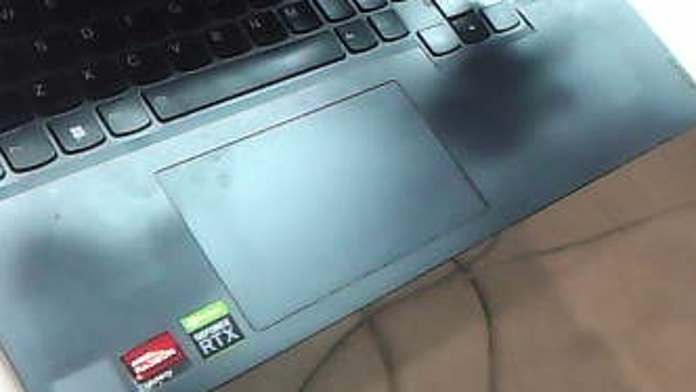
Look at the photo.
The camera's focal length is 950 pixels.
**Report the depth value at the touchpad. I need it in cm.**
around 38.6 centimetres

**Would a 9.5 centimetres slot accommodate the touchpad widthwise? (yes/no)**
yes

